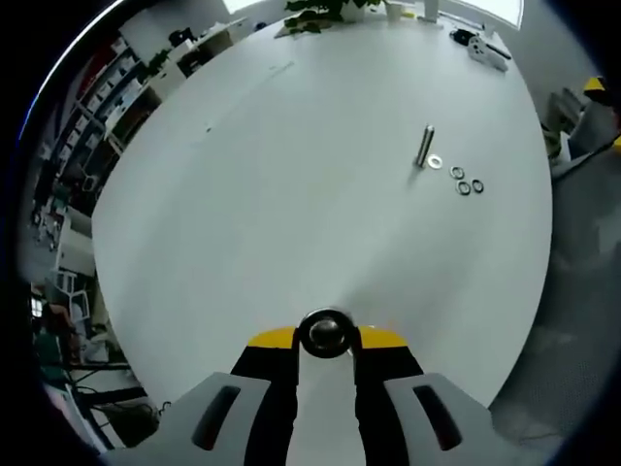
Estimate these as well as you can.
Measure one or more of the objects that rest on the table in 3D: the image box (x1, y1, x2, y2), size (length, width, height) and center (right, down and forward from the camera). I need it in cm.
1. metal bolt: [414, 125, 435, 168], [1.1, 1.1, 6.1], [11.6, -8.6, 17.7] cm

